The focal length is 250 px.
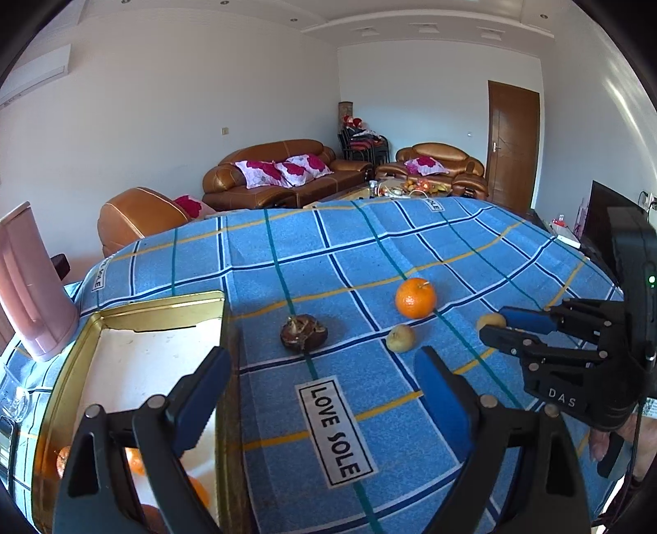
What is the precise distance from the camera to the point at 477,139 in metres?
2.908

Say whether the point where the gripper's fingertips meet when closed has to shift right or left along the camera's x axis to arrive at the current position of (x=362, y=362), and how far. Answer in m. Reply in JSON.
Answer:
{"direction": "right", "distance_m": 0.039}

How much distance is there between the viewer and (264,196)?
6.714ft

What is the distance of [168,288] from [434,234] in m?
0.428

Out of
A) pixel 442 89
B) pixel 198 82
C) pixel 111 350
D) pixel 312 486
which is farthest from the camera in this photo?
pixel 442 89

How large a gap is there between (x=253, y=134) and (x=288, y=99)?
2.745 feet

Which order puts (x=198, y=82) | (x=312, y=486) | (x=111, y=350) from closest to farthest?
(x=312, y=486) → (x=111, y=350) → (x=198, y=82)

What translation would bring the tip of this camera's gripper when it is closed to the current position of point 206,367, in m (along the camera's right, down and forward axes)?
(-0.048, 0.001, -0.038)

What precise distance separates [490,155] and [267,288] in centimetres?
432.8

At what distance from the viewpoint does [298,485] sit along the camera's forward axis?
0.430 ft

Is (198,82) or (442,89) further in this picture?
(442,89)

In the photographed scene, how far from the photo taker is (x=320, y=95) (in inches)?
127.68

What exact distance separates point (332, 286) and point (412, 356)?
0.444 ft

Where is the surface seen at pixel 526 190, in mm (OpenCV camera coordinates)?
(3333, -1468, 2854)

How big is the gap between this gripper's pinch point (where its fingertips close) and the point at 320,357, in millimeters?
108

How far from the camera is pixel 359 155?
3578mm

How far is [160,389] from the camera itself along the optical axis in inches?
7.48

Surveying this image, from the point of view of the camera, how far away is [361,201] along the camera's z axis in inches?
17.07

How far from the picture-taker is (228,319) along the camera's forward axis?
0.737 feet

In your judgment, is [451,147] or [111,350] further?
[451,147]

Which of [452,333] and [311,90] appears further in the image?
[311,90]

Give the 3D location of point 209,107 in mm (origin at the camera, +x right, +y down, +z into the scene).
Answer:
(-1207, -1881, 2039)

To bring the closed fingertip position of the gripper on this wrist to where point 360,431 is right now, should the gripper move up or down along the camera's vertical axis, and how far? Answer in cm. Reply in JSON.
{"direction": "down", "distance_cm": 8.0}

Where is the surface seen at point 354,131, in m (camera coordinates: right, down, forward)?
(0.528, -2.393, 3.487)

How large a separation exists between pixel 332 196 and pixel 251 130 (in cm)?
134.9

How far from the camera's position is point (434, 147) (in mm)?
3093

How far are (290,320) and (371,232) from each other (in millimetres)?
215
